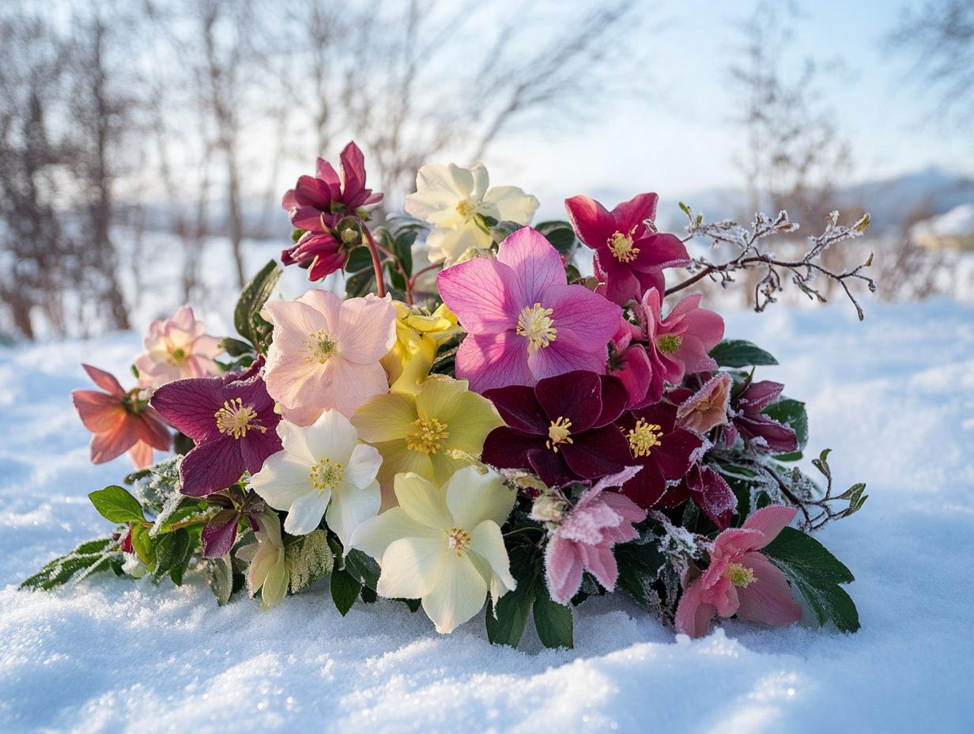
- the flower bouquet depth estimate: 43.5 cm
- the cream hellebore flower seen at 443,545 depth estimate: 42.4 cm
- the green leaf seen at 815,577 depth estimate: 45.2 cm
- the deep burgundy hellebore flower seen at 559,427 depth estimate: 41.9 cm
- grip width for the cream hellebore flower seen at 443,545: 6.2 cm
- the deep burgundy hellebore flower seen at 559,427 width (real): 5.2 cm
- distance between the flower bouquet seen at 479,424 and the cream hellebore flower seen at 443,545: 5.1 cm
